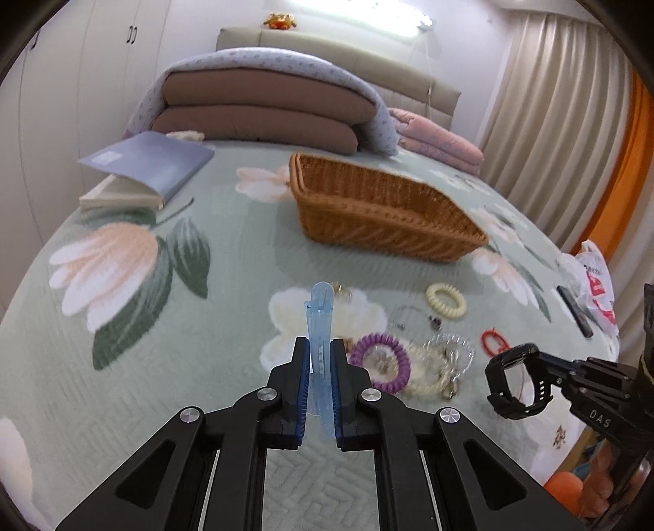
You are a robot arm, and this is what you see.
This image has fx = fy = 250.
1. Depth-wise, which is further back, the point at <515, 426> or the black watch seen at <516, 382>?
black watch seen at <516, 382>
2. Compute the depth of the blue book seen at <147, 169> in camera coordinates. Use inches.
11.4
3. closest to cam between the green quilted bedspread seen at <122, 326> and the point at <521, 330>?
green quilted bedspread seen at <122, 326>
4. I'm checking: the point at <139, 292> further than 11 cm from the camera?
yes
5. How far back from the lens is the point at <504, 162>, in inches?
60.6
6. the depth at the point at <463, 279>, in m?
0.321
